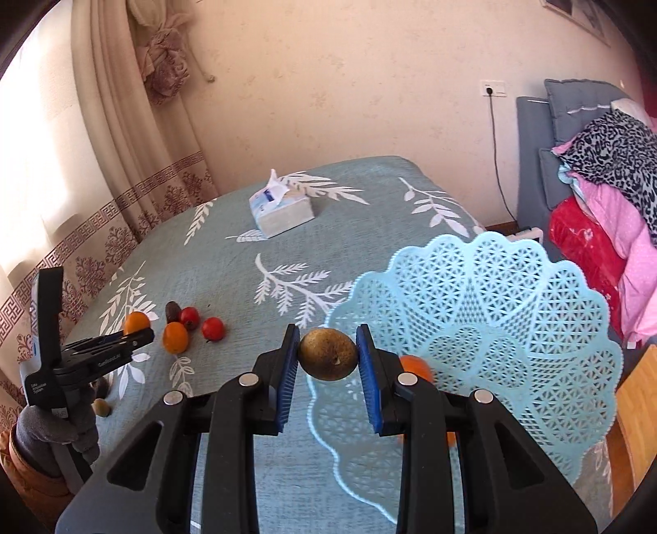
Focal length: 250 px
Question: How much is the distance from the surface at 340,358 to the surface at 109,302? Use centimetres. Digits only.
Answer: 55.6

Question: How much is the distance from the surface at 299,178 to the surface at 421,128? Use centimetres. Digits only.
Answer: 83.4

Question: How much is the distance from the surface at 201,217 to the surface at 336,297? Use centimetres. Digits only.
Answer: 46.6

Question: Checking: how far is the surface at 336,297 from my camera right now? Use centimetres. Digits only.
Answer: 27.1

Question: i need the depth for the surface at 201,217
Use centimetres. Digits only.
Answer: 56.7

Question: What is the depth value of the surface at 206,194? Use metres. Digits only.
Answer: 1.117

